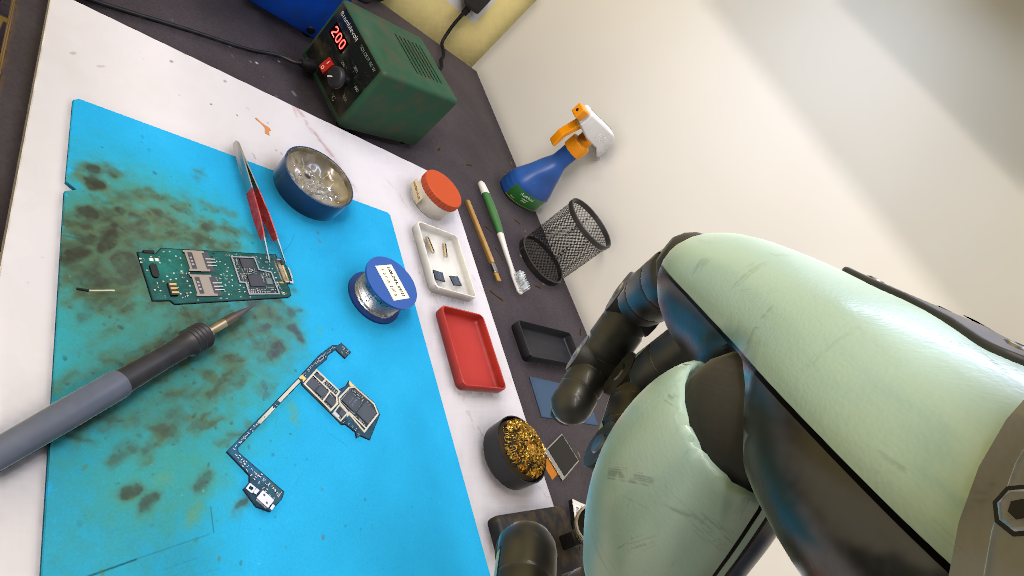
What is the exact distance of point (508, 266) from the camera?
722 mm

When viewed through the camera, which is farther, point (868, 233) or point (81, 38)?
point (868, 233)

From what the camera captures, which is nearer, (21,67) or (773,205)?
(21,67)

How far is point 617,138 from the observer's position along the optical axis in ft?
2.73

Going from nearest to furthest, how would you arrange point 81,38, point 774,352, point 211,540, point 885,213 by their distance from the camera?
point 774,352, point 211,540, point 81,38, point 885,213

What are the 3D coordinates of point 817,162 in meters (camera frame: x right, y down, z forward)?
(0.351, -0.144, 0.646)

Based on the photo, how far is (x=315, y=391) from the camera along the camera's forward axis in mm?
385

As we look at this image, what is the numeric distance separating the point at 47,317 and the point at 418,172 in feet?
1.40

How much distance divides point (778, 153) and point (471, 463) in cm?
51.4

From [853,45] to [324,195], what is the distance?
611mm

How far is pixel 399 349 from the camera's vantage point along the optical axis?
0.47m

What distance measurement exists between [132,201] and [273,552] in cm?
23.7

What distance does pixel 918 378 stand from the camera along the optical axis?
61 mm

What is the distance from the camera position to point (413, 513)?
1.288 feet

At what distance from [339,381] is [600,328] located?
0.909ft

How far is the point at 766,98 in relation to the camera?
2.294 feet

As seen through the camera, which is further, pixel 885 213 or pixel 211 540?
pixel 885 213

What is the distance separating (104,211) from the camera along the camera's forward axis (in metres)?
0.34

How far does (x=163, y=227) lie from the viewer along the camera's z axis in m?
0.37

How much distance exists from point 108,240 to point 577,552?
41.8 cm

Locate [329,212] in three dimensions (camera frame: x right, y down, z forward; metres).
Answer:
(-0.156, -0.064, 0.480)

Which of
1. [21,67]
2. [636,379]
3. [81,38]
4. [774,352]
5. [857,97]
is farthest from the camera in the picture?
[857,97]

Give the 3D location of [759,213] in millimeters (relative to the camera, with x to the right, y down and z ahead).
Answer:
(298, -90, 676)
